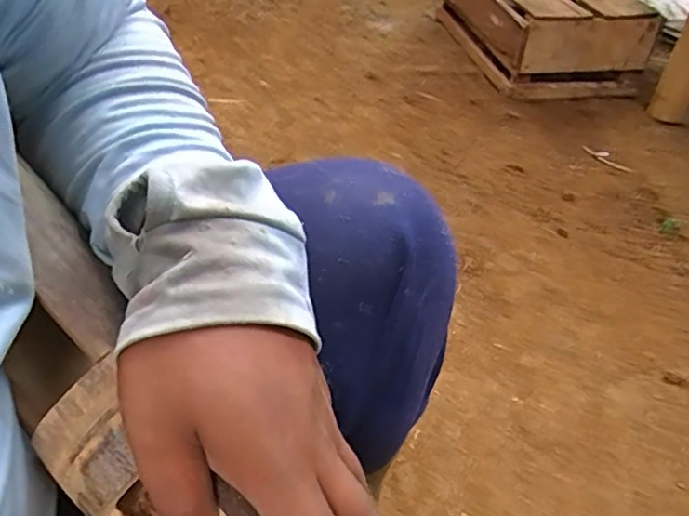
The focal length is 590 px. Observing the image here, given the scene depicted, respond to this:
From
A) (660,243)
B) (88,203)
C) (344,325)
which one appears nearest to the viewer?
(88,203)

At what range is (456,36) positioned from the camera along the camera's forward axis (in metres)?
1.687

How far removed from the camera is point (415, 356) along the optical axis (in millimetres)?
357

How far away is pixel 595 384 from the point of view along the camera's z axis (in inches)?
32.37

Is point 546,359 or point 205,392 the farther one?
point 546,359

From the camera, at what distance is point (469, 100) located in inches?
56.71

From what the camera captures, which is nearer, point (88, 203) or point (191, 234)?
point (191, 234)

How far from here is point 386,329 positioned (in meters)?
0.324

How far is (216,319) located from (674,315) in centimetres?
91.6

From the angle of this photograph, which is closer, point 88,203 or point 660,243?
point 88,203

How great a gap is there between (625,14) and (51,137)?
4.604 ft

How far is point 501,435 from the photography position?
0.767m

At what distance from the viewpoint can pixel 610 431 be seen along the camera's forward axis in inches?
30.36

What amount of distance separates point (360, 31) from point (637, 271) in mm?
1121

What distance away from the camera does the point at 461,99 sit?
144.6 cm

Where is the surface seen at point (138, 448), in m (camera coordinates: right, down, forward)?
(-0.078, 0.072, 0.222)

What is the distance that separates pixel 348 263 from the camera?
0.315 meters

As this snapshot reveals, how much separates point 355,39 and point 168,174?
159.9cm

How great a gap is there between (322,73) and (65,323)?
1374mm

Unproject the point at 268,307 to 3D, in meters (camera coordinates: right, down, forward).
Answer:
(-0.031, 0.020, 0.241)

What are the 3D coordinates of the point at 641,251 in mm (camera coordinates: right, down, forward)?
(537, -11, 1046)

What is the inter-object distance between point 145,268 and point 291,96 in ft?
4.183

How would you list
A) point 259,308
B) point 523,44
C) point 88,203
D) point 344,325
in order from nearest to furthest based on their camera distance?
point 259,308 → point 88,203 → point 344,325 → point 523,44
